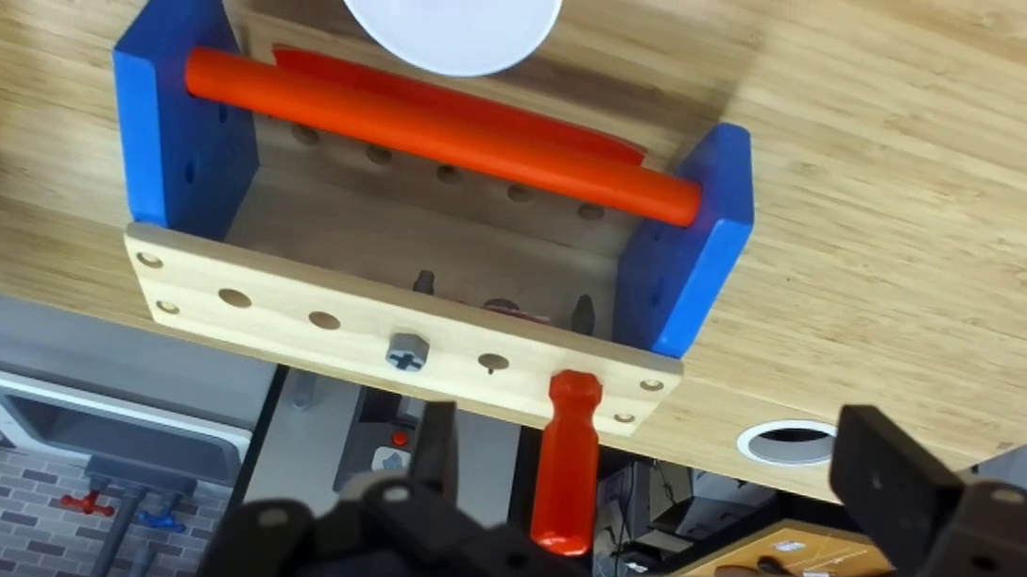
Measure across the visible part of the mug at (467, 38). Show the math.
Actual size ≈ 6.1 cm
Edges: (371, 38), (546, 38)
Size in pixels = 546 − 371 = 175 px
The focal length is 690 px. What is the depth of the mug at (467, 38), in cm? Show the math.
Distance = focal length × actual size ÷ size in pixels = 690 × 6.1 ÷ 175 = 24.1 cm
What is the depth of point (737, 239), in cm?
27.8
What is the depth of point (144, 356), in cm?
77.3
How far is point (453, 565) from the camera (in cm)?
9.1
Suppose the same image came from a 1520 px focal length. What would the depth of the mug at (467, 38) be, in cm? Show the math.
Distance = focal length × actual size ÷ size in pixels = 1520 × 6.1 ÷ 175 = 53.0 cm
